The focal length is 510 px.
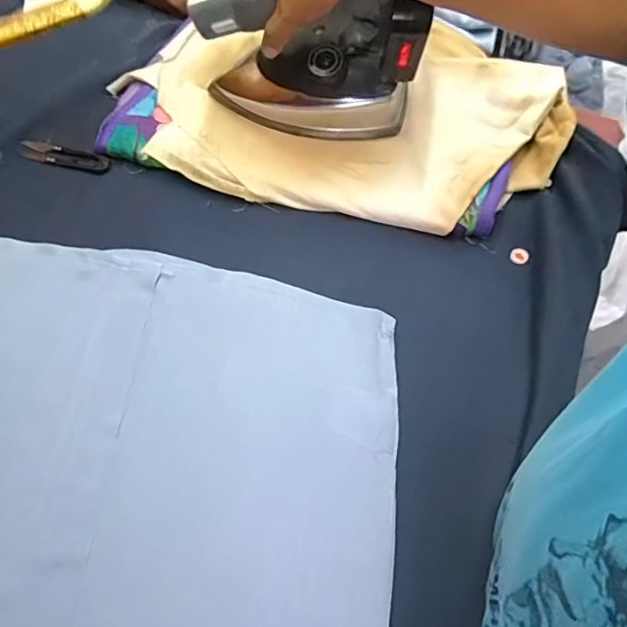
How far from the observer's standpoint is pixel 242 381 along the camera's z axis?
1.430 feet

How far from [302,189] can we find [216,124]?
0.390 feet

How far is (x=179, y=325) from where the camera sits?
45.4 cm

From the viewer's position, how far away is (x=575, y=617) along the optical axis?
0.731ft

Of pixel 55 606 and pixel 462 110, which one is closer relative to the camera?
pixel 55 606

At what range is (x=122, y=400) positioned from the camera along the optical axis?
43.0 cm

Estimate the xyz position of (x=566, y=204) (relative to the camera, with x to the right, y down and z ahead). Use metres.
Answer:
(0.241, -0.104, 0.484)

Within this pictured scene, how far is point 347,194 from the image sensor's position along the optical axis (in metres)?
0.47

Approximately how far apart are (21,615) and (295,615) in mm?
195

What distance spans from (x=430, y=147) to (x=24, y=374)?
42.1 centimetres

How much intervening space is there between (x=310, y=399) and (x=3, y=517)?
0.25m

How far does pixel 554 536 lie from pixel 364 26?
38.5 cm

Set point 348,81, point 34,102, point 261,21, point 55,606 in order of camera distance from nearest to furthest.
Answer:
point 55,606 → point 261,21 → point 348,81 → point 34,102

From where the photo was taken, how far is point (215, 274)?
46.8 cm

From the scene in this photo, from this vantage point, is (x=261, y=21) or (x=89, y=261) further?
(x=89, y=261)

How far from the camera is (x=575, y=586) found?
0.22 metres

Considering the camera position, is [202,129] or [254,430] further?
[202,129]

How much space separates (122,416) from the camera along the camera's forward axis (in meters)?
0.43

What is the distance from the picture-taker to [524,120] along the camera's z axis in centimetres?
48.9

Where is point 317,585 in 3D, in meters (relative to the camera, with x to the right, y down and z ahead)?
(0.003, 0.205, 0.384)

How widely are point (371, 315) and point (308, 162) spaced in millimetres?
165

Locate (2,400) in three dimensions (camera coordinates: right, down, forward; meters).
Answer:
(-0.259, 0.072, 0.423)

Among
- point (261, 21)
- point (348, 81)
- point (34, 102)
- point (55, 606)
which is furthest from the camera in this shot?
point (34, 102)
